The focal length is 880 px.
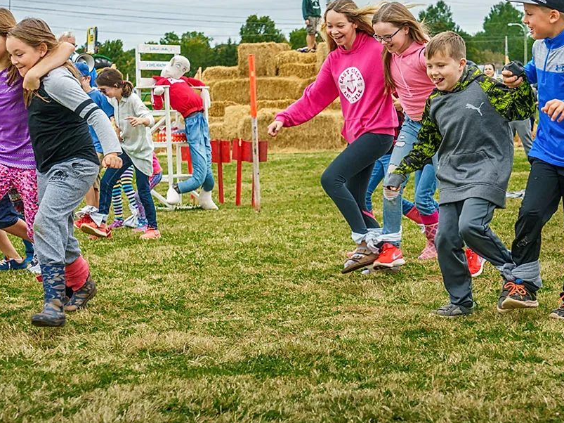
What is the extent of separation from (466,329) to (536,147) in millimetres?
1112

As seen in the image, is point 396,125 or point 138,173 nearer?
point 396,125

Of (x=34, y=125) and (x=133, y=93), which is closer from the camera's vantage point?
(x=34, y=125)

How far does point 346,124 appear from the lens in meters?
6.44

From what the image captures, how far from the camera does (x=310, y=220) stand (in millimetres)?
9807

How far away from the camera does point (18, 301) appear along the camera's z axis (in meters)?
5.84

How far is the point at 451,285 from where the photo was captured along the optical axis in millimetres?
5143

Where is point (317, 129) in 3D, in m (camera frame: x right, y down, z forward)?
(0.99, -2.32, 24.99)

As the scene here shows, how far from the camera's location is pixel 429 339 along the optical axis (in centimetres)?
458

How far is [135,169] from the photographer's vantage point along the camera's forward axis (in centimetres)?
941

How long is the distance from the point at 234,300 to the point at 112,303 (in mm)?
796

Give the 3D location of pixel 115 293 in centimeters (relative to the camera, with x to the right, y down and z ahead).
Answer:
(-115, 56, 609)

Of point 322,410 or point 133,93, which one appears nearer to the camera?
point 322,410

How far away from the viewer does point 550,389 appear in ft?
12.0

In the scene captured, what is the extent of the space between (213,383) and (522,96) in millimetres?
2377

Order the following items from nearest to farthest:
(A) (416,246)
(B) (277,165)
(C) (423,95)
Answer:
(C) (423,95)
(A) (416,246)
(B) (277,165)

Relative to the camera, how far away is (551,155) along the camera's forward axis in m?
4.86

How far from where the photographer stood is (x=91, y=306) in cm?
567

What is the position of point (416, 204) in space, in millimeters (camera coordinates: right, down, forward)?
(1038, -57, 6798)

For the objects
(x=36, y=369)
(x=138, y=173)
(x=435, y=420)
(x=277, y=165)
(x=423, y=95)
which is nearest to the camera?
(x=435, y=420)

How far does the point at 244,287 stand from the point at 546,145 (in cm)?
234

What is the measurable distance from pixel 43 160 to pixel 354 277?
2.45 meters

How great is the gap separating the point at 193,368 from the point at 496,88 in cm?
230
